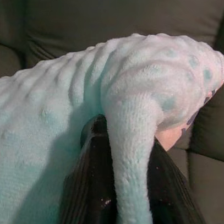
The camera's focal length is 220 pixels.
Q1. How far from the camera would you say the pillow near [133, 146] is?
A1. about 6 cm

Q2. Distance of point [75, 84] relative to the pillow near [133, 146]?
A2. about 7 cm

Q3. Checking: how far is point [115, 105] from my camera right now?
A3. about 7 cm

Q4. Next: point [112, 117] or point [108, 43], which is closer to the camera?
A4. point [112, 117]

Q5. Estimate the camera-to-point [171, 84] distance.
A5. about 9 cm

